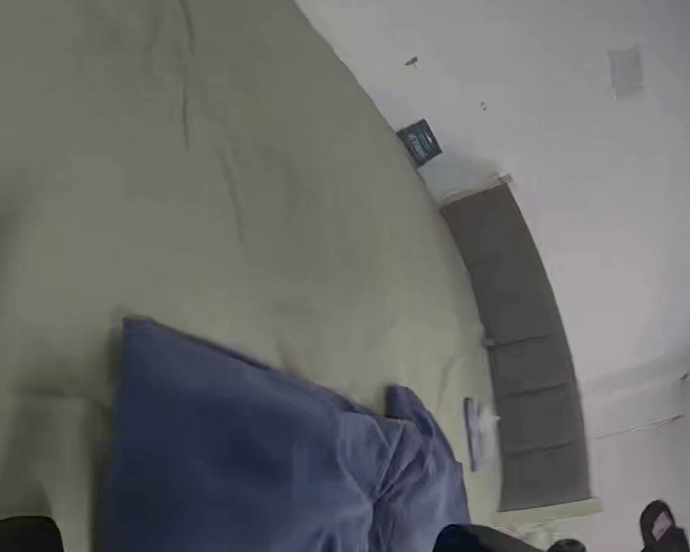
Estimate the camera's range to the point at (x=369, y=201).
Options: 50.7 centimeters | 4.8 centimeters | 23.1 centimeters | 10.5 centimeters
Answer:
50.7 centimeters
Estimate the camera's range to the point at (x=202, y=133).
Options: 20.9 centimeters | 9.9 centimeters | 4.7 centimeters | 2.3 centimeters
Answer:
20.9 centimeters
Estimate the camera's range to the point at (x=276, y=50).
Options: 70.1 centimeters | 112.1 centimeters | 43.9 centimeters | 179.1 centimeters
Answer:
43.9 centimeters
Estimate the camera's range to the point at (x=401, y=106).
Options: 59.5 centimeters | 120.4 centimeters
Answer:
120.4 centimeters
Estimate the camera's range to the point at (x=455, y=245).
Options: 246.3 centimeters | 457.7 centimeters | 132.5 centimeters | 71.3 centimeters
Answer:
132.5 centimeters
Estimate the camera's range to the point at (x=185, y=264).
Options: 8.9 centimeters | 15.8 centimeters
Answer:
15.8 centimeters
